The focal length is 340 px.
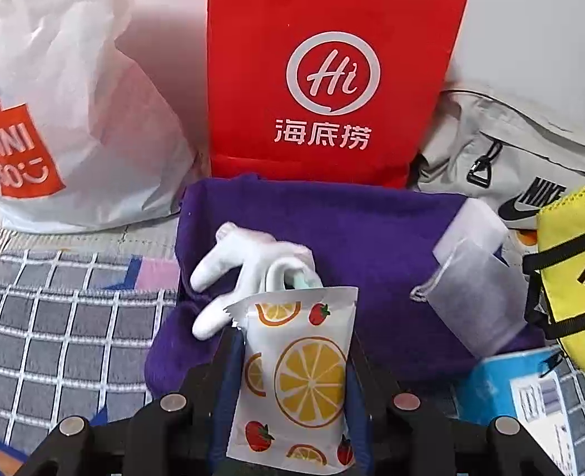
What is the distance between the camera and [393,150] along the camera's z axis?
34.9 cm

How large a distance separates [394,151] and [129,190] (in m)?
0.273

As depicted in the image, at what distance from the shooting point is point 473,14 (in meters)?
0.334

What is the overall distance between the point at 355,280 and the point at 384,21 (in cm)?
24.1

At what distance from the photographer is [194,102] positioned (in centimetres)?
36.9

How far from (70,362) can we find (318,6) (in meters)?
0.358

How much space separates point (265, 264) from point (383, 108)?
0.194 meters

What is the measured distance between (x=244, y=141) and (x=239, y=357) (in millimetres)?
270

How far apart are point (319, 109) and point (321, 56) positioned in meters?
0.055

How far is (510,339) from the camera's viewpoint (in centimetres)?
27.0

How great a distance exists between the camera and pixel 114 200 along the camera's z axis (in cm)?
28.7

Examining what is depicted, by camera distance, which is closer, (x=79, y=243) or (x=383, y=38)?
(x=383, y=38)

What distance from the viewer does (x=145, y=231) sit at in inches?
13.05

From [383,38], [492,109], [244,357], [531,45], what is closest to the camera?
[244,357]

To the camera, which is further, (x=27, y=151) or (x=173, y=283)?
(x=173, y=283)

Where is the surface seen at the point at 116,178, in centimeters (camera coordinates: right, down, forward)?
(-15.4, -5.3, 26.9)

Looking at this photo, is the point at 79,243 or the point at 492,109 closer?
the point at 79,243

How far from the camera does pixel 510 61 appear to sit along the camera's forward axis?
1.262 feet

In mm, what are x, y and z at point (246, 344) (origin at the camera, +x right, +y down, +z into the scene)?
(-16, 35, 110)

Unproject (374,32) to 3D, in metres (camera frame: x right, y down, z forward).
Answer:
(0.071, -0.179, 0.253)

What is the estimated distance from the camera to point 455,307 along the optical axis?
0.297 meters

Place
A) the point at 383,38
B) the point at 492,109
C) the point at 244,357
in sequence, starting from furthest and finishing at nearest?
the point at 492,109
the point at 383,38
the point at 244,357

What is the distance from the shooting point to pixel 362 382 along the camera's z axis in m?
0.086
